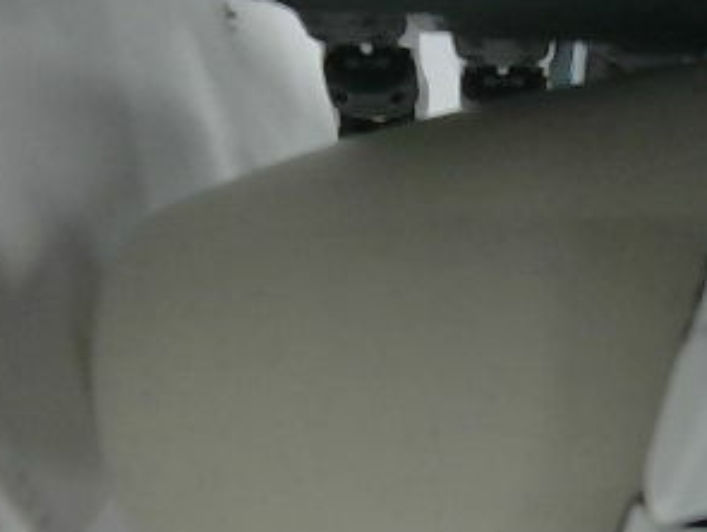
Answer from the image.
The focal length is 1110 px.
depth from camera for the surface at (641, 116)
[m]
~0.113 m.

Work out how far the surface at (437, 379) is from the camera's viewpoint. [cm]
~11.5 cm.

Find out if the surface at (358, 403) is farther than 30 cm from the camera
No.

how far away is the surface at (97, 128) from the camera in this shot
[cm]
~18.0 cm.

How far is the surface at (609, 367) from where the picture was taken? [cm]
~10.8 cm.

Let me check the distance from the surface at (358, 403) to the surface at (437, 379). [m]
~0.010 m.

